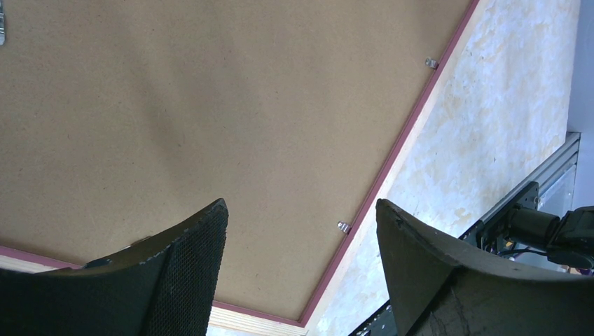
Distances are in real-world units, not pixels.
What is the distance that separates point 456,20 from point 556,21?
0.940ft

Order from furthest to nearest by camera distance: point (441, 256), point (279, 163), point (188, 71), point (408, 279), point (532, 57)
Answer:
point (532, 57), point (279, 163), point (188, 71), point (408, 279), point (441, 256)

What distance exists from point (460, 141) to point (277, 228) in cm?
28.6

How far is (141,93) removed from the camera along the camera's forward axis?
0.621 ft

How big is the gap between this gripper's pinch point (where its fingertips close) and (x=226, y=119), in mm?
107

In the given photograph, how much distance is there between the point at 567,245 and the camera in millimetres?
437

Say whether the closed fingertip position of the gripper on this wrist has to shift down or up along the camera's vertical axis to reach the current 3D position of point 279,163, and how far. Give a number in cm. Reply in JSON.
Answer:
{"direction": "up", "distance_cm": 2.3}

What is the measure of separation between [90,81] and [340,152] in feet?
0.65

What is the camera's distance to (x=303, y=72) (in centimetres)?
24.9

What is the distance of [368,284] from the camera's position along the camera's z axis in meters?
0.36

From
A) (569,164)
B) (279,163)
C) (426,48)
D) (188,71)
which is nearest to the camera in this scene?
(188,71)

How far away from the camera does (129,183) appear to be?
19.6 centimetres

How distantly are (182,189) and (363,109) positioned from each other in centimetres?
17.9

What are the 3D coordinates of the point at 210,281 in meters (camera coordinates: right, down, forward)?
(-0.036, 0.045, 0.120)

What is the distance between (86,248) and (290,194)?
15.1 cm

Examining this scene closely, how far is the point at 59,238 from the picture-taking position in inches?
7.13

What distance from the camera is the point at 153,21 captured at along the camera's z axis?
185 mm

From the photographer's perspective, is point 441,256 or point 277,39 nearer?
point 441,256

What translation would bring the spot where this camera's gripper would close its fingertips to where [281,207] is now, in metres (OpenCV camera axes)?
(-0.018, 0.015, 0.117)

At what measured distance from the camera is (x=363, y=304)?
36.3 cm

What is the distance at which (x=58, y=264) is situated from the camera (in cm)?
18.1

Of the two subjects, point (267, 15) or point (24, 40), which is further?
point (267, 15)

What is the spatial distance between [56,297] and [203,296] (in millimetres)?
68

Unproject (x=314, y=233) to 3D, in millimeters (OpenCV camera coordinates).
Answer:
(12, 64, 294)

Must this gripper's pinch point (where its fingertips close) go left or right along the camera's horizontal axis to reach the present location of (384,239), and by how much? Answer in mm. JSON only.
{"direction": "right", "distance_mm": 36}

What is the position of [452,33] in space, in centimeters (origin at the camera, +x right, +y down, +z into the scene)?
(17.3, -15.4, 34.5)
